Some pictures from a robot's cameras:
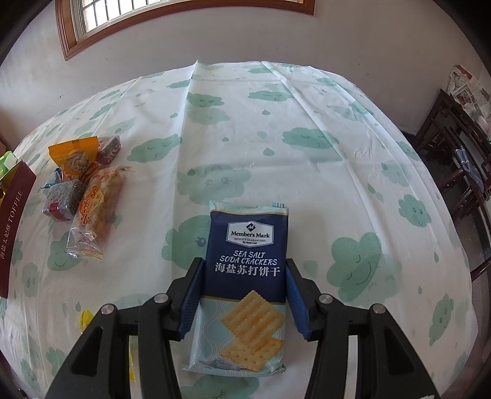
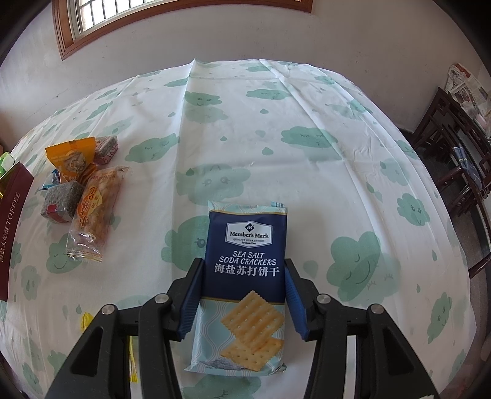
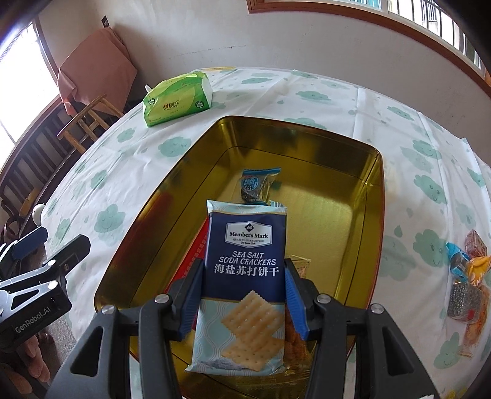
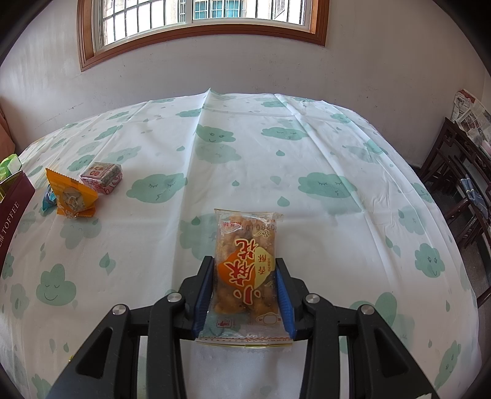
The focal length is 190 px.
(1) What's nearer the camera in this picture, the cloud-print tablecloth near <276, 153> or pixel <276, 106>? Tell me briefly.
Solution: The cloud-print tablecloth near <276, 153> is closest.
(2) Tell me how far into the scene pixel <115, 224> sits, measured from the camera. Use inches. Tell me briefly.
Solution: 6 inches from the camera.
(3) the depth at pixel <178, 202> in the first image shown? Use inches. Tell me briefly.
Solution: 6 inches from the camera.
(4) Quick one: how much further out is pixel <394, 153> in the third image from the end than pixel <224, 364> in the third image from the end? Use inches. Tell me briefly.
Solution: Roughly 5 inches farther from the camera.
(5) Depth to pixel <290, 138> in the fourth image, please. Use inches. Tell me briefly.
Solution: Maybe 10 inches.
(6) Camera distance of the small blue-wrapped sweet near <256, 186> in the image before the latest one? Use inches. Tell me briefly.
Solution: It's about 7 inches away.
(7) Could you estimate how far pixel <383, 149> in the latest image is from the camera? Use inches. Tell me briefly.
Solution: Its depth is about 11 inches.
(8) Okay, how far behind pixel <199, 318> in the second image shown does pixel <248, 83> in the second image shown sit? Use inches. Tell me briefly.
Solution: Depth difference is 7 inches.
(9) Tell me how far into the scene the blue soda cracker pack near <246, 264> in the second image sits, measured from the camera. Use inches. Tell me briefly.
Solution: Approximately 4 inches.
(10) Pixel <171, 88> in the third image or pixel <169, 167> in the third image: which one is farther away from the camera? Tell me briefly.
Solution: Pixel <171, 88> in the third image.
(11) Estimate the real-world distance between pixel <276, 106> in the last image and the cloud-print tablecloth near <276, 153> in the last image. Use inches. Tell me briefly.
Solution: Estimated: 8 inches.
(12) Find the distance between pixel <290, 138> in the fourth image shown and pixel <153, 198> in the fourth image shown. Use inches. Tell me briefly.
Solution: Around 8 inches, point to point.
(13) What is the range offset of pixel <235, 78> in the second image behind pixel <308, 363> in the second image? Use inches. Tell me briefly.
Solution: That's about 8 inches.
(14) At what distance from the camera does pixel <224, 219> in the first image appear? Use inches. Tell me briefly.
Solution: About 5 inches.
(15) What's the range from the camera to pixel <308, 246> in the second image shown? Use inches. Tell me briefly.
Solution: Maybe 5 inches.
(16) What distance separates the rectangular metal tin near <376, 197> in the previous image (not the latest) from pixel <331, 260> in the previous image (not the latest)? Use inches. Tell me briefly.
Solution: They're about 3 inches apart.
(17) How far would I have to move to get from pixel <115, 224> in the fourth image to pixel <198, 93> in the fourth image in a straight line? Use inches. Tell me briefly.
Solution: Approximately 42 inches.
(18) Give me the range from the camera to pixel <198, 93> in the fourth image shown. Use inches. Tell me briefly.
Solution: 37 inches, roughly.
